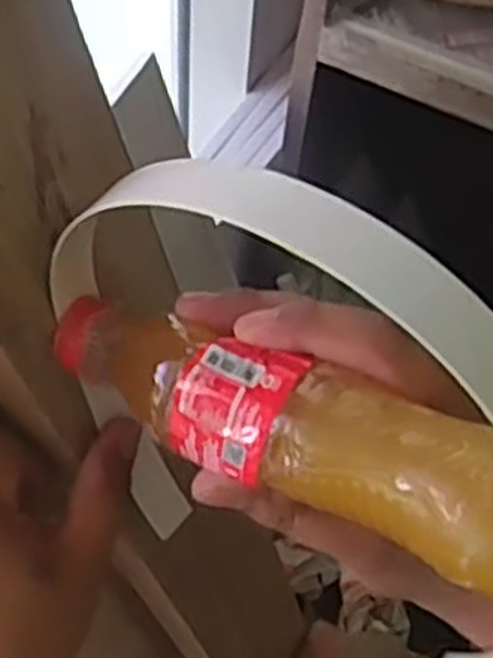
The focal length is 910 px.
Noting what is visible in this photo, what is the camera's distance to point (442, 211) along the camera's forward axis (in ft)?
4.21

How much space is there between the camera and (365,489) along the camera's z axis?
26.6cm

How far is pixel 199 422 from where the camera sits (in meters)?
0.29

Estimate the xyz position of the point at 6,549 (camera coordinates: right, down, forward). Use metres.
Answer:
(-0.091, 0.083, 0.339)

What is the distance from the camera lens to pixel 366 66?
842 mm

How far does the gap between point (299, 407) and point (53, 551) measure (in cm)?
13.2

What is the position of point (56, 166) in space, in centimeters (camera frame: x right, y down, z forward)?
(-6.5, -5.5, 30.7)

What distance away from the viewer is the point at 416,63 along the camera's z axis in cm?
82.8

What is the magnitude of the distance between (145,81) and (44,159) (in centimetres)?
61.6

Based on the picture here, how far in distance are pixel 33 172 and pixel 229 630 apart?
1.275 ft

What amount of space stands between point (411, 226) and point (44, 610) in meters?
1.06

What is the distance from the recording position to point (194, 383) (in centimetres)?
28.7

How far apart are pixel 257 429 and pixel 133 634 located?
1.314 ft

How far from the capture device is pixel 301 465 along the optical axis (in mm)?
272

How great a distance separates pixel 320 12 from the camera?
0.83 m

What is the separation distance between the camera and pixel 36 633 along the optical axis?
13.40 inches

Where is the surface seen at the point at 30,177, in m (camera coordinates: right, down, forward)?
(-0.071, -0.050, 0.298)
